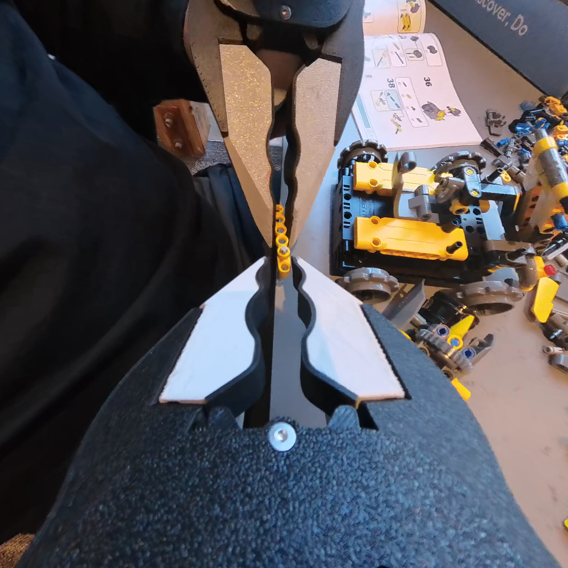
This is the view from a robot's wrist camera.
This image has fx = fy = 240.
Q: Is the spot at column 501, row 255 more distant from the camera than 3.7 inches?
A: Yes
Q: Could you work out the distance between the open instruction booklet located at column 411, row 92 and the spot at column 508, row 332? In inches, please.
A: 10.4 inches
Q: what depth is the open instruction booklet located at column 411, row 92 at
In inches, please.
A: 10.4 inches
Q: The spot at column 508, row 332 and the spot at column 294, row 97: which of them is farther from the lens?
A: The spot at column 508, row 332
